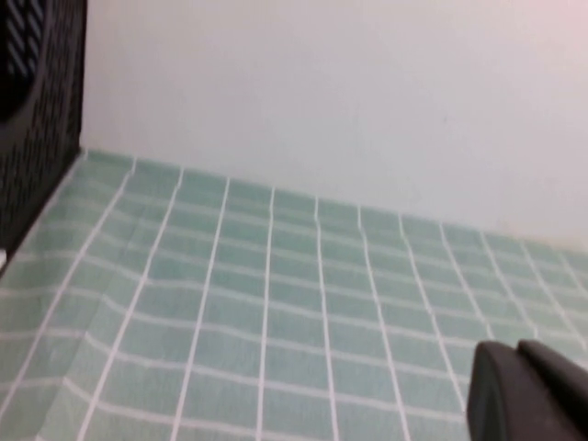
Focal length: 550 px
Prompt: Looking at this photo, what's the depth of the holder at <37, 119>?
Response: 39.2cm

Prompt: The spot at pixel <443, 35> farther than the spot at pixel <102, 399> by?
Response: 18.6cm

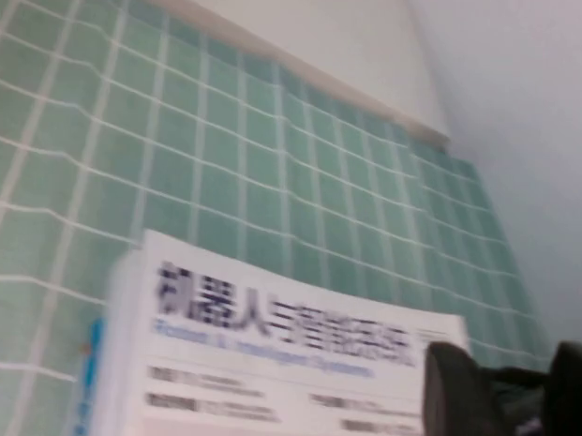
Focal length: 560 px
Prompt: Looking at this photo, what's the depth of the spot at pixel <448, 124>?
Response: 75.1cm

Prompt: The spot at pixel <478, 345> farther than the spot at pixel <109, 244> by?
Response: 17.5cm

